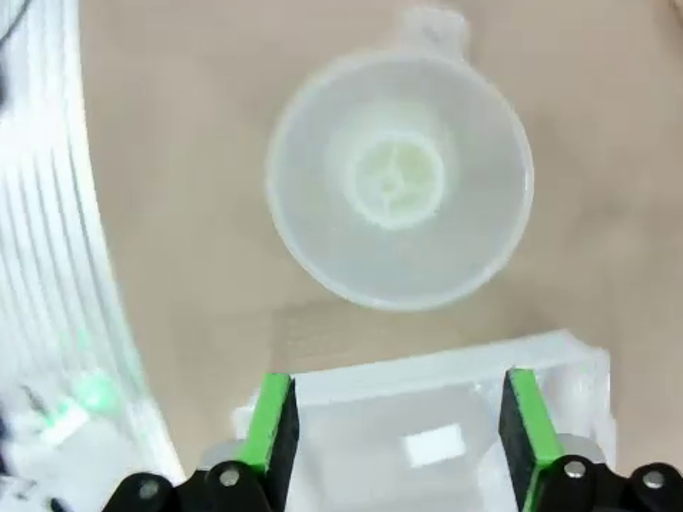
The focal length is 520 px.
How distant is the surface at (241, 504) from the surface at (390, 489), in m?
~0.423 meters
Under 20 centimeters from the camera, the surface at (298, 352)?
no
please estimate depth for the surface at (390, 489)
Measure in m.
Roughly 0.469 meters from the viewpoint.
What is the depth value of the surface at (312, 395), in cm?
It's roughly 39.2 centimeters from the lens.
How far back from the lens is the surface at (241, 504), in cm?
About 9.1 centimeters.
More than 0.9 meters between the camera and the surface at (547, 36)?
no
